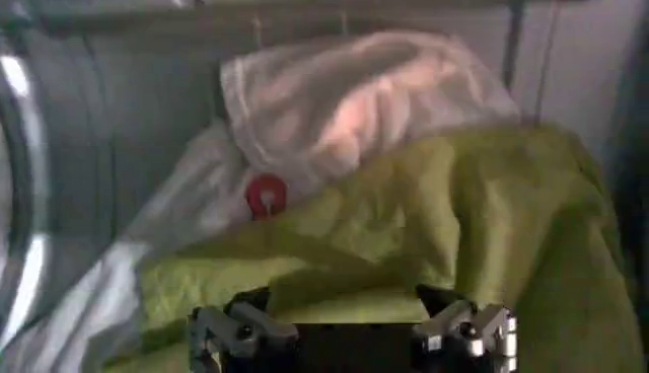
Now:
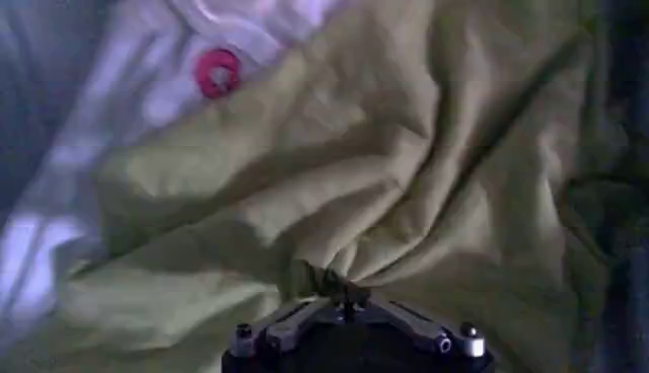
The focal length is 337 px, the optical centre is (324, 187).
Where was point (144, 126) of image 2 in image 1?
[197, 236]
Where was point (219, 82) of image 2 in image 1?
[267, 205]
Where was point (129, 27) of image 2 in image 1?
[198, 155]
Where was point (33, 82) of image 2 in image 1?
[111, 190]
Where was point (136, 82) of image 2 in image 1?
[196, 199]
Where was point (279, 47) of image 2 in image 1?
[320, 182]
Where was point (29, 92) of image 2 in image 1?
[106, 198]
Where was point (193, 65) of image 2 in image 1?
[246, 190]
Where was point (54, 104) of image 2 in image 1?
[123, 209]
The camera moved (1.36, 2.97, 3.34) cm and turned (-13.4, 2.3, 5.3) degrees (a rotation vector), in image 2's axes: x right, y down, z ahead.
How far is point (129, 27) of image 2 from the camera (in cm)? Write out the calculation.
In image 1: (198, 155)
Lens distortion: small
Without the rotation = (198, 155) rotated by (13.4, -2.3, -5.3) degrees = (169, 85)
Parallax in y = 85 − 27 = 58 px
Pixels from centre = 85 − 187 = -102 px
Depth = (focal length × move down − pixels from centre × move ahead) / parallax = (337 × 2.97 − (-102) × 3.34) / 58 = (1000.89 − (-340.68)) / 58 = 1341.57 / 58 = 23.1 cm
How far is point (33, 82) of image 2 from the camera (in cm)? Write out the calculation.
In image 1: (111, 190)
Lens distortion: small
Without the rotation = (111, 190) rotated by (13.4, -2.3, -5.3) degrees = (85, 131)
Parallax in x = 85 − 33 = 52 px
Pixels from centre = 85 − 324 = -239 px
Depth = (focal length × move right − pixels from centre × move ahead) / parallax = (337 × 1.36 − (-239) × 3.34) / 52 = (458.32 − (-798.26)) / 52 = 1256.58 / 52 = 24.2 cm
